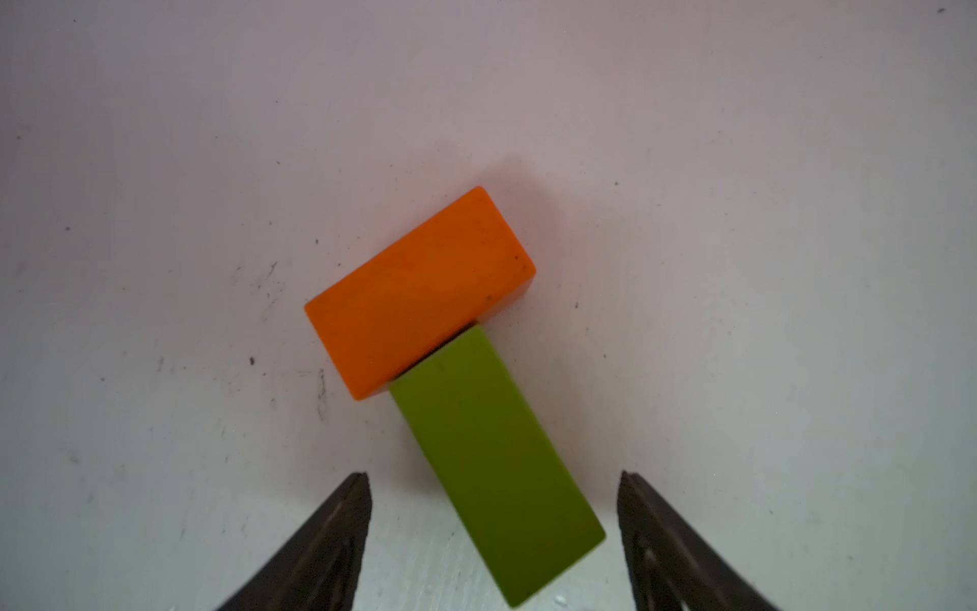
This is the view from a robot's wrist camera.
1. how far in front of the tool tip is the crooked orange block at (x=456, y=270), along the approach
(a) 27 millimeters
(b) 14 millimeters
(a)
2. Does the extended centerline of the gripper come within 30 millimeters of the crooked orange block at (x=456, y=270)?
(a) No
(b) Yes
(a)
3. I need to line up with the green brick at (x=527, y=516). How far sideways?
9 millimeters right.
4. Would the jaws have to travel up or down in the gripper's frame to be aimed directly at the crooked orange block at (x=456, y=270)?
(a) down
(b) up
(b)
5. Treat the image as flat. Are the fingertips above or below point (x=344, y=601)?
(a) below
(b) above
(b)
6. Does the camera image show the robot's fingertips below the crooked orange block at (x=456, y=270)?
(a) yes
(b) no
(a)
